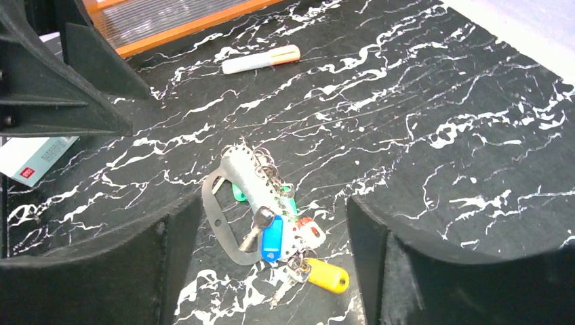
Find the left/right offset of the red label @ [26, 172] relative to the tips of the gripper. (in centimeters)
left by 33 cm

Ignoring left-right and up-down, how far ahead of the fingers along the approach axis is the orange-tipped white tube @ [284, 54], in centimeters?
about 32 cm

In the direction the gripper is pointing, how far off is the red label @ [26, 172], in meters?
about 0.16 m

